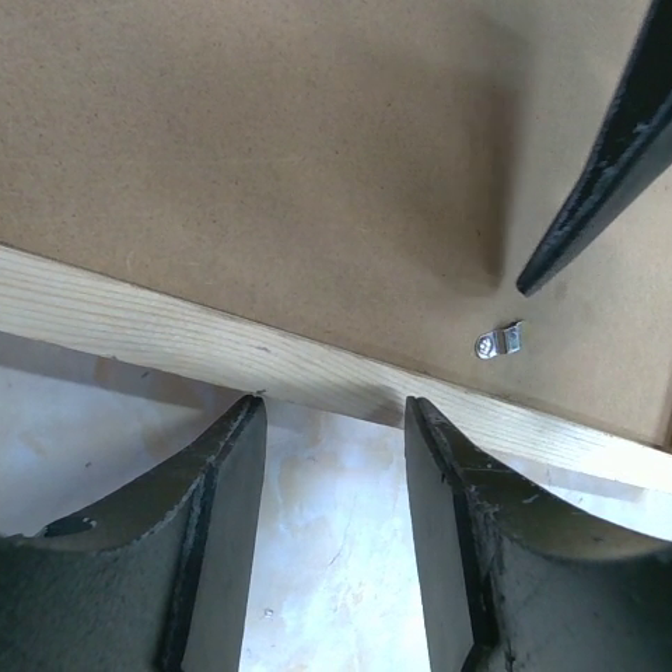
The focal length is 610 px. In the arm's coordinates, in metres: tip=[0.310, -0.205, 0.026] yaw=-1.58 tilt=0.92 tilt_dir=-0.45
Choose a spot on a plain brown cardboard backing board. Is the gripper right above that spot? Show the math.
Plain brown cardboard backing board: pixel (296, 160)
Spot straight below the gripper: (333, 414)
Offset right in the picture ≈ -0.008 m
Offset up in the picture ≈ 0.062 m
Picture right, in the arm's axes = (cos(yaw), sin(yaw)) = (cos(-1.58), sin(-1.58)) = (-0.009, -1.000)
Picture up, in the arm's axes = (-sin(yaw), cos(yaw)) = (1.000, -0.009)
Move = offset right × picture right + offset up × picture up = -0.008 × (-0.009, -1.000) + 0.062 × (1.000, -0.009) = (0.062, 0.007) m
Goal = tip + move = (0.310, -0.205) + (0.062, 0.007) = (0.372, -0.198) m
Length of the move = √(0.062² + 0.007²) = 0.062 m
Lined up (within 0.02 m)? 0.062 ≥ 0.02, so no
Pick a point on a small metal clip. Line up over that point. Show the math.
Small metal clip: pixel (499, 342)
Spot straight below the gripper: (333, 414)
Offset right in the picture ≈ 0.064 m
Offset up in the picture ≈ 0.015 m
Picture right, in the arm's axes = (cos(yaw), sin(yaw)) = (cos(-1.58), sin(-1.58)) = (-0.009, -1.000)
Picture up, in the arm's axes = (-sin(yaw), cos(yaw)) = (1.000, -0.009)
Move = offset right × picture right + offset up × picture up = 0.064 × (-0.009, -1.000) + 0.015 × (1.000, -0.009) = (0.014, -0.064) m
Goal = tip + move = (0.310, -0.205) + (0.014, -0.064) = (0.324, -0.269) m
Length of the move = √(0.014² + (-0.064)²) = 0.066 m
Lined up before moving (within 0.02 m)? 0.066 ≥ 0.02, so no
